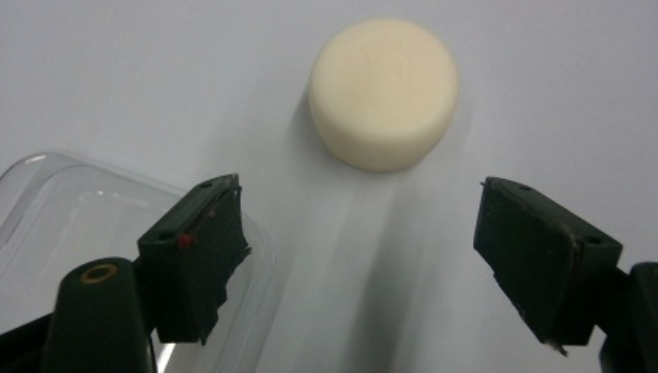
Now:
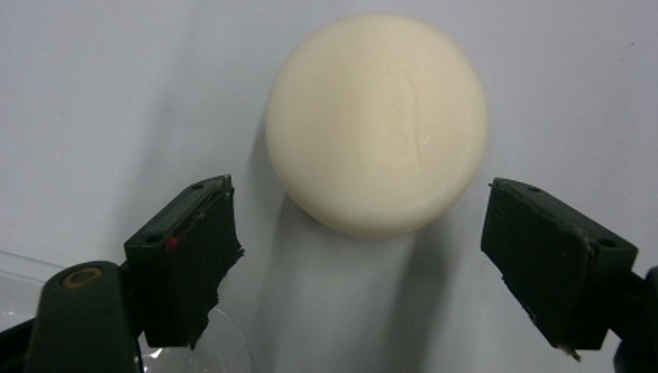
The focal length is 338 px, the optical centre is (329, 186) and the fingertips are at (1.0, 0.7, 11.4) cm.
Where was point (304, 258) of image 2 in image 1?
[322, 194]
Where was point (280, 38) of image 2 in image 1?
[322, 40]
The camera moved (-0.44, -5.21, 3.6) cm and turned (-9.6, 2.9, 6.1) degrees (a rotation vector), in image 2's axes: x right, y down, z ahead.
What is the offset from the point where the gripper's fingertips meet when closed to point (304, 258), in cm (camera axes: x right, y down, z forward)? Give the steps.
In image 1: (322, 194)
Lens distortion: small
With the camera's turn undone = (322, 194) rotated by (9.6, -2.9, -6.1) degrees = (303, 139)
Disparity in y = 139 − 258 = -119 px
Pixels from centre = 139 − 186 = -47 px
Depth = (focal length × move down − pixels from centre × move ahead) ÷ disparity = (338 × (-5.21) − (-47) × 3.6) ÷ (-119) = (-1760.98 − (-169.2)) ÷ (-119) = -1591.78 ÷ (-119) = 13.4 cm
Right of the camera = (x − centre x) × depth ÷ focal length = (304 − 329) × 13.4 ÷ 338 = -1.0 cm
Down from the camera = (y − centre y) × depth ÷ focal length = (258 − 186) × 13.4 ÷ 338 = 2.9 cm
From the fingertips = (right, down, depth) − fingertips = (-1.0, 2.9, 13.4) − (1.0, 0.7, 11.4) = (-2.0, 2.2, 2.0) cm
Would closing now pinch that exact spot? no
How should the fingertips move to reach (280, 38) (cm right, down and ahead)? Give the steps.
In image 1: (322, 40)
Lens distortion: small
With the camera's turn undone = (322, 40) rotated by (9.6, -2.9, -6.1) degrees = (283, -31)
Disparity in y = -31 − 38 = -69 px
Pixels from centre = -31 − 186 = -217 px
Depth = (focal length × move down − pixels from centre × move ahead) ÷ disparity = (338 × (-5.21) − (-217) × 3.6) ÷ (-69) = (-1760.98 − (-781.2)) ÷ (-69) = -979.78 ÷ (-69) = 14.2 cm
Right of the camera = (x − centre x) × depth ÷ focal length = (280 − 329) × 14.2 ÷ 338 = -2.1 cm
Down from the camera = (y − centre y) × depth ÷ focal length = (38 − 186) × 14.2 ÷ 338 = -6.2 cm
From the fingertips = (right, down, depth) − fingertips = (-2.1, -6.2, 14.2) − (1.0, 0.7, 11.4) = (-3.1, -6.9, 2.8) cm
Would closing now pinch that exact spot? no
